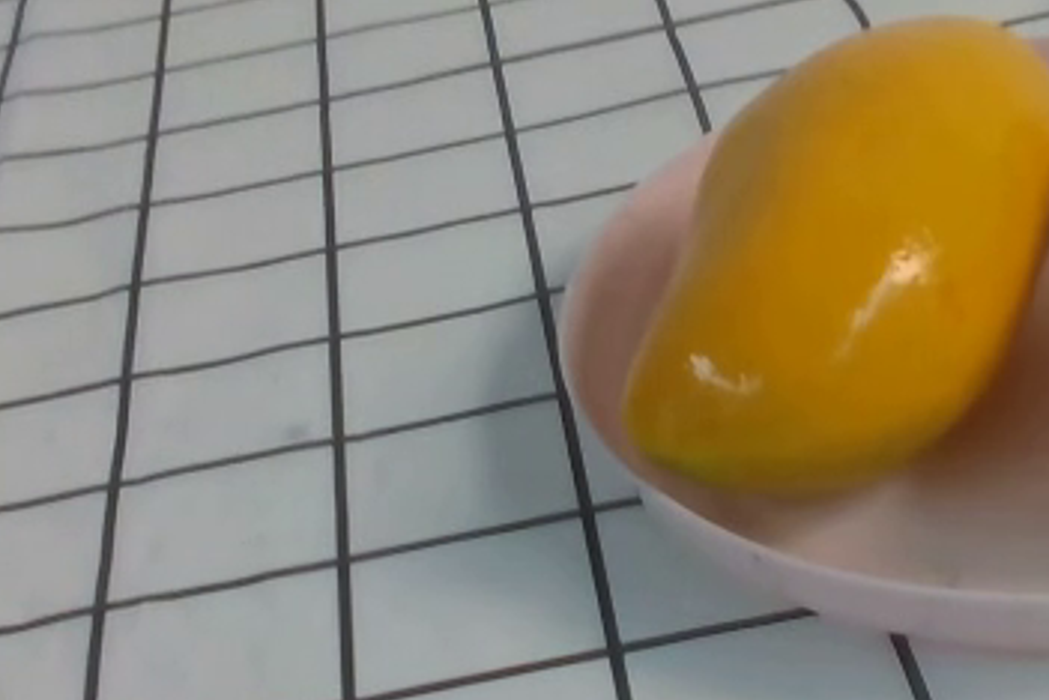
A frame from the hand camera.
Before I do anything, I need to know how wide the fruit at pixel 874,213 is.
The fruit at pixel 874,213: about 60 millimeters.
